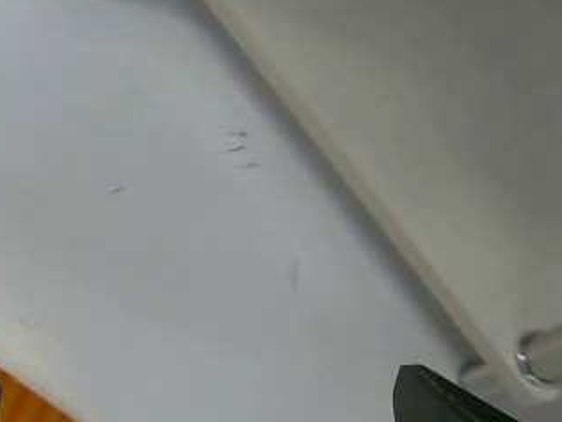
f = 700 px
For the spot at <47, 310> versus the spot at <328, 235>, the deeper object is the spot at <328, 235>.
In this image, the depth of the spot at <424, 84> is roughly 41.3 cm.
The distance between the lens and the spot at <233, 410> is 38.1 cm.
The spot at <308, 284> lies at roughly 42.2 cm from the camera.
The spot at <516, 93> appears at a camera distance of 42.5 cm.
The range from the camera to the spot at <360, 346> is 41.4 cm.
